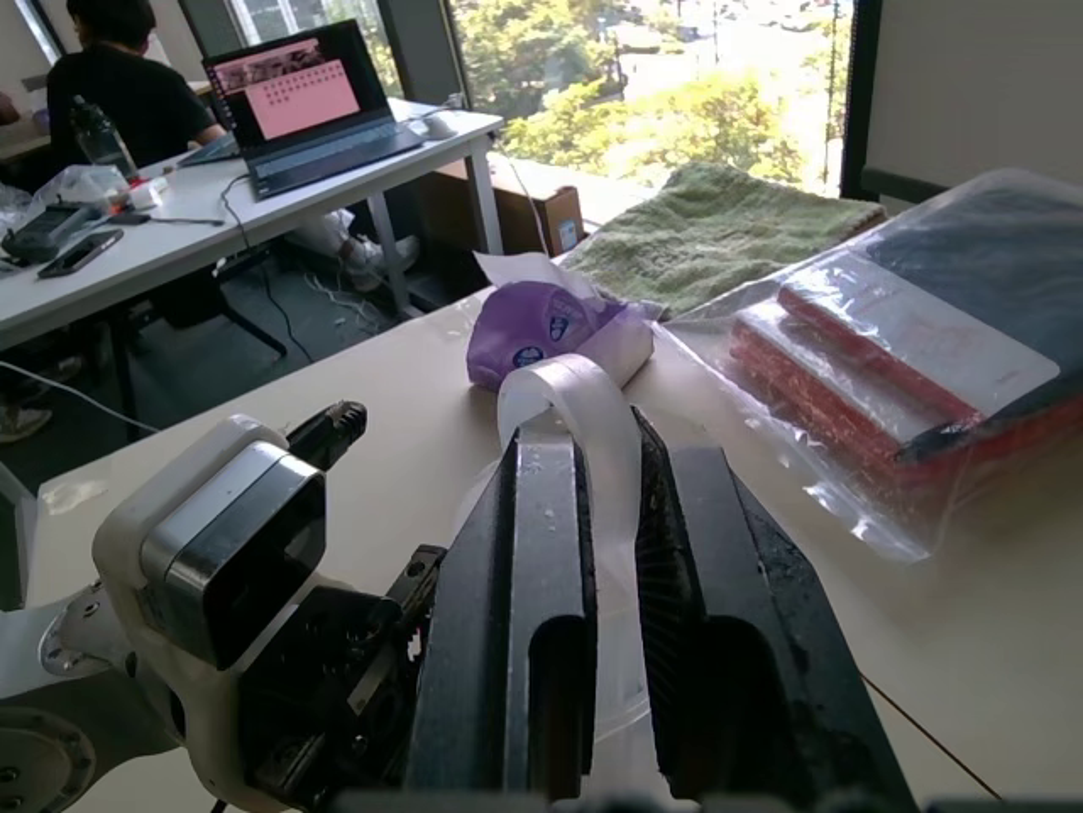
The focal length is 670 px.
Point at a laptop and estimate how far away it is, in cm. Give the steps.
Position in the image: (302, 102)
Edges: (232, 130), (377, 81)
Size in the image = sqrt((377 - 232)^2 + (130 - 81)^2) = 153 px
Physical size: about 32.6 cm
Distance = focal length * physical size / size in the image = 670 * 32.6 / 153 = 142.8 cm
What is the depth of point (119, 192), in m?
1.355
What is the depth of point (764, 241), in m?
0.633
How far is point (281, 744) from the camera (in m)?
0.176
